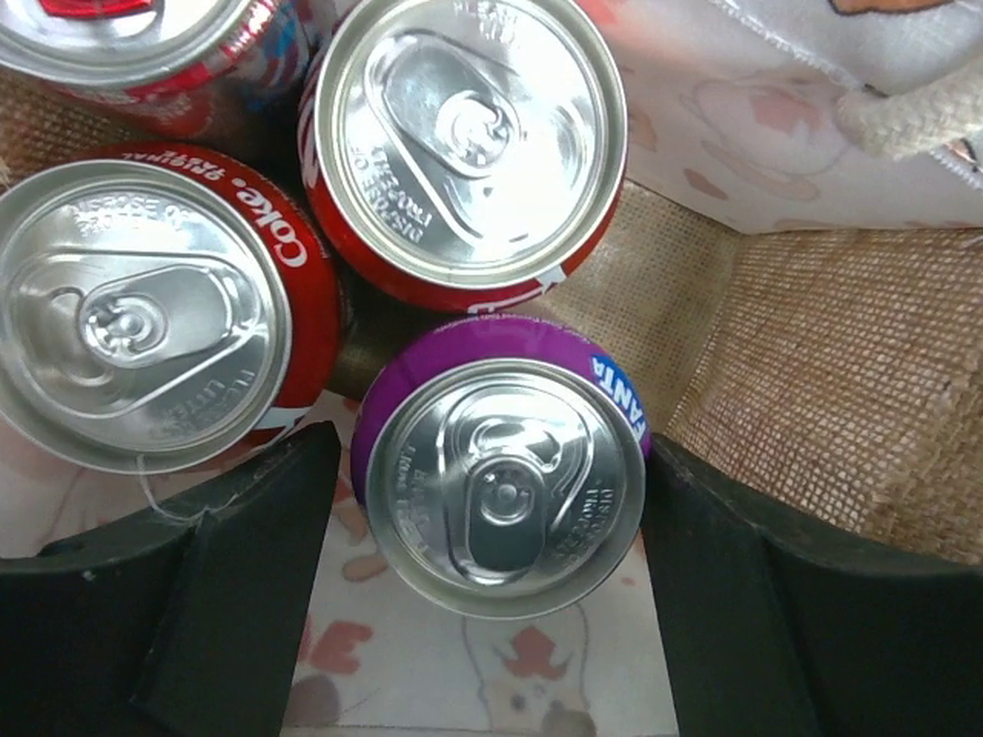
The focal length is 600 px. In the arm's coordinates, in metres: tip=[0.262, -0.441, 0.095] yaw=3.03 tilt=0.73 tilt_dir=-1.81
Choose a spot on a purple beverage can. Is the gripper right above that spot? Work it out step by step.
Purple beverage can: at (503, 441)
Spot straight below the gripper: (482, 439)
Error right in the image ≈ 0.001 m
Error up in the image ≈ 0.008 m
Image right, in the arm's axes = (cos(yaw), sin(yaw)) = (cos(3.03), sin(3.03)) = (-0.994, 0.111)
Image up, in the arm's axes = (-sin(yaw), cos(yaw)) = (-0.111, -0.994)
Move = error right × image right + error up × image up = 0.001 × (-0.994, 0.111) + 0.008 × (-0.111, -0.994) = (-0.002, -0.008) m
Target = tip + move = (0.262, -0.441) + (-0.002, -0.008) = (0.260, -0.449) m
Length of the move = √((-0.002)² + (-0.008)²) = 0.008 m
Lined up (within 0.02 m)? 0.008 < 0.02, so yes
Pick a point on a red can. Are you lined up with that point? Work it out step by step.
Red can: at (463, 137)
Spot straight below the gripper: (482, 439)
Error right in the image ≈ -0.007 m
Error up in the image ≈ 0.064 m
Image right, in the arm's axes = (cos(yaw), sin(yaw)) = (cos(3.03), sin(3.03)) = (-0.994, 0.111)
Image up, in the arm's axes = (-sin(yaw), cos(yaw)) = (-0.111, -0.994)
Move = error right × image right + error up × image up = -0.007 × (-0.994, 0.111) + 0.064 × (-0.111, -0.994) = (0.000, -0.064) m
Target = tip + move = (0.262, -0.441) + (0.000, -0.064) = (0.262, -0.505) m
Length of the move = √(0.000² + (-0.064)²) = 0.064 m
Lined up (within 0.02 m)? 0.064 ≥ 0.02, so no
